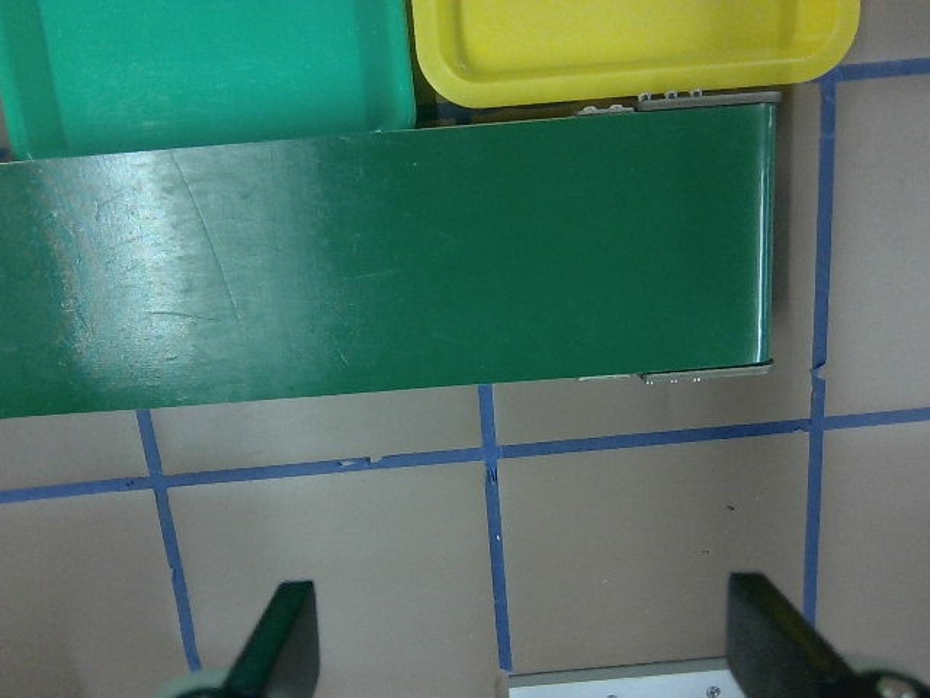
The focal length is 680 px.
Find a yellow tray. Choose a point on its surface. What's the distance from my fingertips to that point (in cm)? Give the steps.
Where the fingertips would meet: at (517, 592), depth: about 16.0 cm
Yellow tray: at (486, 51), depth: about 42.7 cm
Forward = object depth - fingertip depth = 42.7 - 16.0 = 26.7 cm
Right of the fingertips: about 0.0 cm
Down from the fingertips: about -24.6 cm
Straight-line distance = sqrt(forward^2 + right^2 + down^2) = sqrt(26.7^2 + 0.0^2 + (-24.6)^2) = 36.3 cm
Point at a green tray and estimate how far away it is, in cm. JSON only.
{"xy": [102, 76], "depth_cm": 42.9}
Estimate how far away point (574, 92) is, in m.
0.414
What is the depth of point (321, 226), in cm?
38.5
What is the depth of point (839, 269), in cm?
46.4
